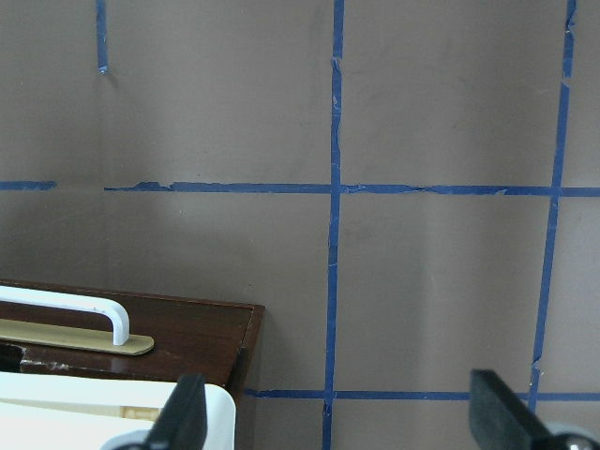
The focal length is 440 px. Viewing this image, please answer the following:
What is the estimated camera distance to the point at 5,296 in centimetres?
31.7

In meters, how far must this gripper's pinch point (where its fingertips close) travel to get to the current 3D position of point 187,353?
0.202

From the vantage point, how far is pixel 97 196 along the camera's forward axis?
46.8cm

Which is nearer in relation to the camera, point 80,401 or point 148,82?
point 80,401

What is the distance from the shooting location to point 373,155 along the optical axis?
0.459 meters

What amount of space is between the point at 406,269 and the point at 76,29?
42.6 cm

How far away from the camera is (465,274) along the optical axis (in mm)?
478

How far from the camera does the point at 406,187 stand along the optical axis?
46.4 cm

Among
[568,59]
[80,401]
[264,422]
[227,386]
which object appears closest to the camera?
[80,401]

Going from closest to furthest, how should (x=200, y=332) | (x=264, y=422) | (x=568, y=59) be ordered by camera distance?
(x=200, y=332)
(x=568, y=59)
(x=264, y=422)

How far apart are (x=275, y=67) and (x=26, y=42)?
10.09 inches

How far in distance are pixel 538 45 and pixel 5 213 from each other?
589mm

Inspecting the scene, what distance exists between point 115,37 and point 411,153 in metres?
0.326

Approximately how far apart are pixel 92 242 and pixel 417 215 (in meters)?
0.354

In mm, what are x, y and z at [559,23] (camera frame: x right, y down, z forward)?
(260, -203, 437)

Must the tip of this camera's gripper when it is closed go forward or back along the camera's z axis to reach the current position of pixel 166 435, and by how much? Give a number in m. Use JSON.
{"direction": "back", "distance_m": 0.049}

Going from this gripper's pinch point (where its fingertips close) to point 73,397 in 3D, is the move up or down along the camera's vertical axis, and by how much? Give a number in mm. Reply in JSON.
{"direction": "down", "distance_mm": 45}

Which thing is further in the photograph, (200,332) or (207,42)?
(207,42)

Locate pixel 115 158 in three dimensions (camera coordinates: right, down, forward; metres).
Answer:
(-0.197, -0.070, 0.462)

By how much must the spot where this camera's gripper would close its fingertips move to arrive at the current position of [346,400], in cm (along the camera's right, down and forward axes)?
(3.9, 14.5, 34.2)

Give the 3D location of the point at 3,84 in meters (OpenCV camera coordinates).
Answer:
(-0.311, -0.146, 0.451)

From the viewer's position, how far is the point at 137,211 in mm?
470

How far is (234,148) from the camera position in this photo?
0.459 metres

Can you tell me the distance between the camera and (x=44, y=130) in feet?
1.502

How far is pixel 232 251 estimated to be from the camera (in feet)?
1.563

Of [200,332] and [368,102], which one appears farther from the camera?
[368,102]

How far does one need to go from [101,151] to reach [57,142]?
4.7cm
